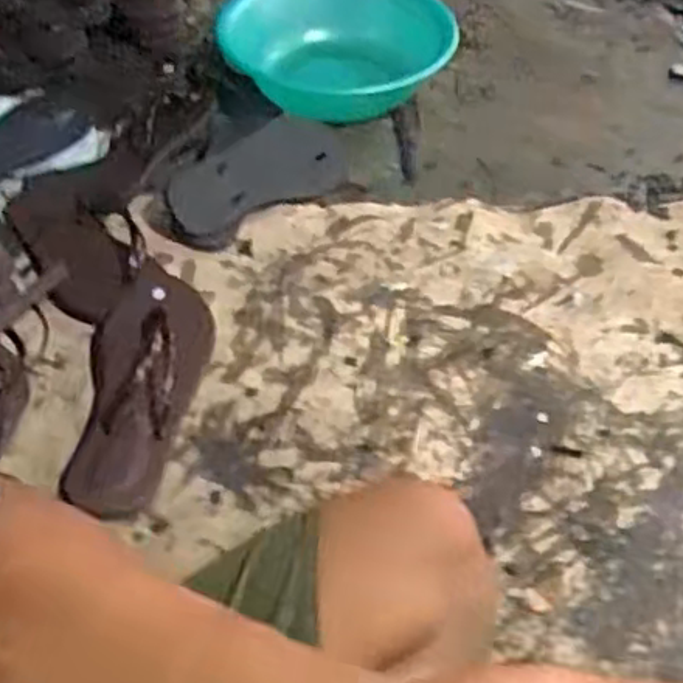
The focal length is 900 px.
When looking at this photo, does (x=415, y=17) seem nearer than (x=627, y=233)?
No

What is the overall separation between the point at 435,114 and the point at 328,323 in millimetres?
469

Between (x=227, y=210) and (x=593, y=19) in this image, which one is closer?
(x=227, y=210)

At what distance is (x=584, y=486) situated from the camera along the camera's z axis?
31.94 inches

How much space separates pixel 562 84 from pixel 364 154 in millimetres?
375

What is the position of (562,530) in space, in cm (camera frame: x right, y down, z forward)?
(19.1, 16.2, 78.1)

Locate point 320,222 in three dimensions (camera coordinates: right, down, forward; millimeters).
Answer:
(-24, -139, 1056)

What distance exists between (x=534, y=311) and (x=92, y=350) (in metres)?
0.453

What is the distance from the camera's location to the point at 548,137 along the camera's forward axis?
1.211m

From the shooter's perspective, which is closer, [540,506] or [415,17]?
[540,506]

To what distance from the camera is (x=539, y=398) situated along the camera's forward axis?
882 mm

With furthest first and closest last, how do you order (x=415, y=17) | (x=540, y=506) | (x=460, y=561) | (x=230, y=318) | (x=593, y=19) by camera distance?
(x=593, y=19) > (x=415, y=17) > (x=230, y=318) > (x=540, y=506) > (x=460, y=561)

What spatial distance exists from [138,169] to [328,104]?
28.6cm

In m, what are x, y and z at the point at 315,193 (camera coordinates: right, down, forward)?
(-0.031, -0.184, 1.114)

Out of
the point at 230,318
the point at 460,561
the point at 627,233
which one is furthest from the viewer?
the point at 627,233

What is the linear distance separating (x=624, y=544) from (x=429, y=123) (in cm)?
69.8

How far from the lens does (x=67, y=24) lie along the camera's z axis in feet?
4.122

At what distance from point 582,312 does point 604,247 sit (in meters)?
0.118

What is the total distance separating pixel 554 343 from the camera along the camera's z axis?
37.01 inches

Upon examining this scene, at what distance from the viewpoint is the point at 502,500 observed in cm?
80.2

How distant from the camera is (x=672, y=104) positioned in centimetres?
129.4

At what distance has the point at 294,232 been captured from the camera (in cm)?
104.1

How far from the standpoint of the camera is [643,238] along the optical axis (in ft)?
3.472
